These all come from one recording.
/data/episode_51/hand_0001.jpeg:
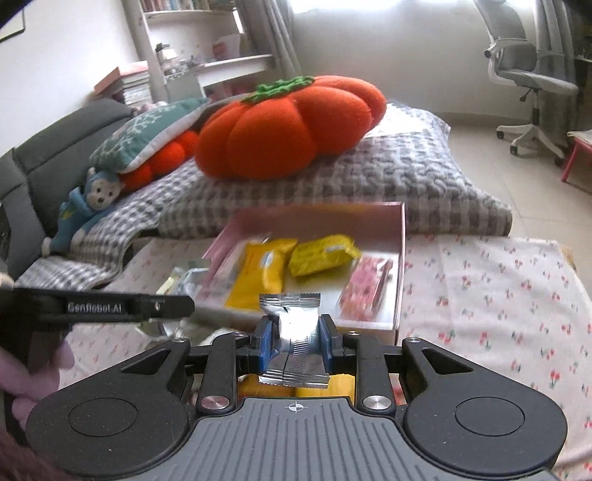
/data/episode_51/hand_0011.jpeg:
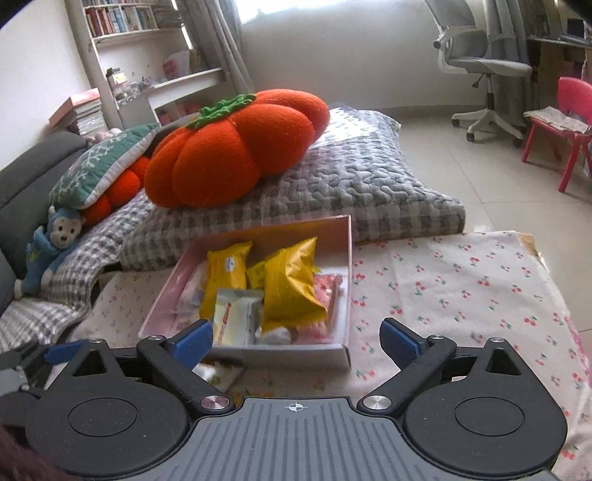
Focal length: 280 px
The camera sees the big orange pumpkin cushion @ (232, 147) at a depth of 36.3cm.
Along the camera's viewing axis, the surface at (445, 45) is 105.1cm out.
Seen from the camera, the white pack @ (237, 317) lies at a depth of 30.4cm.
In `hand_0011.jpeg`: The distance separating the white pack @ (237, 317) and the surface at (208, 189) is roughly 19.6cm.
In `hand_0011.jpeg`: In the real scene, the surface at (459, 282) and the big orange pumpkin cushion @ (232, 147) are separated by 34.6cm, point to point.
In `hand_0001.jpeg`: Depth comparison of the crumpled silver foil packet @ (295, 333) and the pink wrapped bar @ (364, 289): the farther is the pink wrapped bar.
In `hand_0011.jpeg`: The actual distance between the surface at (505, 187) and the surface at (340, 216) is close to 101.8cm.
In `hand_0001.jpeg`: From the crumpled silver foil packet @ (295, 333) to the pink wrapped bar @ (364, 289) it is 16.8cm.
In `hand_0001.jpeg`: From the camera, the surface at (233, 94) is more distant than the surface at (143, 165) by 102.9cm.
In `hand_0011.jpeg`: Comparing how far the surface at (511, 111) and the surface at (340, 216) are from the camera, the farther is the surface at (511, 111).
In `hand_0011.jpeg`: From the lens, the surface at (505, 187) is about 90.5cm away.
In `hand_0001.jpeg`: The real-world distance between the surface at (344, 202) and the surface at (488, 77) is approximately 206.7cm.
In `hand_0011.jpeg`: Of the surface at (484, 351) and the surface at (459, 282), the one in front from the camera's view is the surface at (484, 351).
